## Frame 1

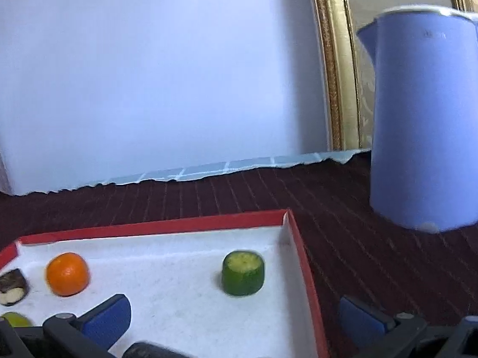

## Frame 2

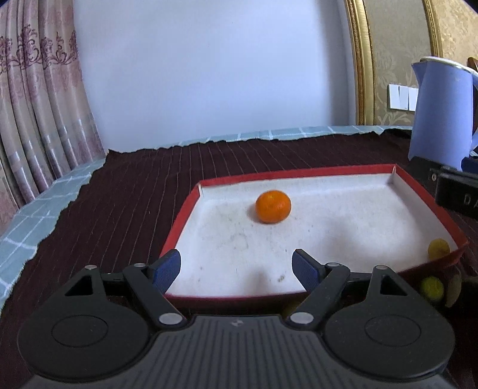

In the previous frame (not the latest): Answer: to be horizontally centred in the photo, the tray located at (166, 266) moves right.
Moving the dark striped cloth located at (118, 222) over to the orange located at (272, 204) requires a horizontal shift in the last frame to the right.
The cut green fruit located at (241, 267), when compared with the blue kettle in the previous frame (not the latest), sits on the left.
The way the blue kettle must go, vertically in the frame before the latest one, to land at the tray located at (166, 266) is down.
